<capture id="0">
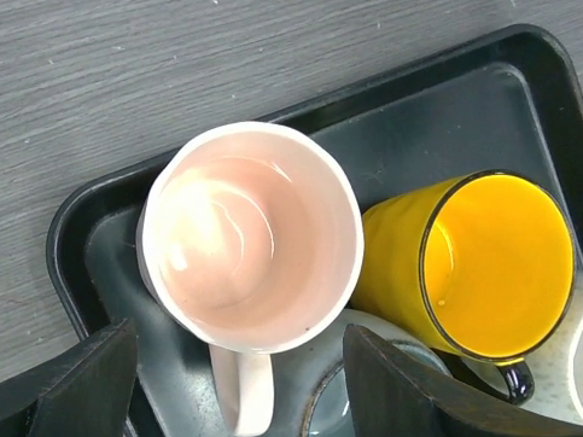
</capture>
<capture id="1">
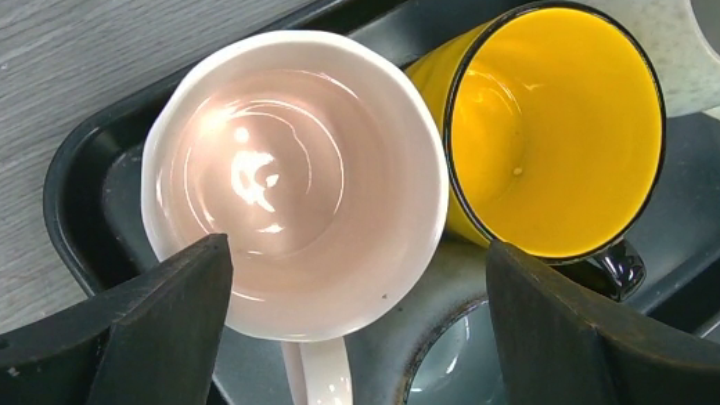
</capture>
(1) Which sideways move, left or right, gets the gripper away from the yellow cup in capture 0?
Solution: left
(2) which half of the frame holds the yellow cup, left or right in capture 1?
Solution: right
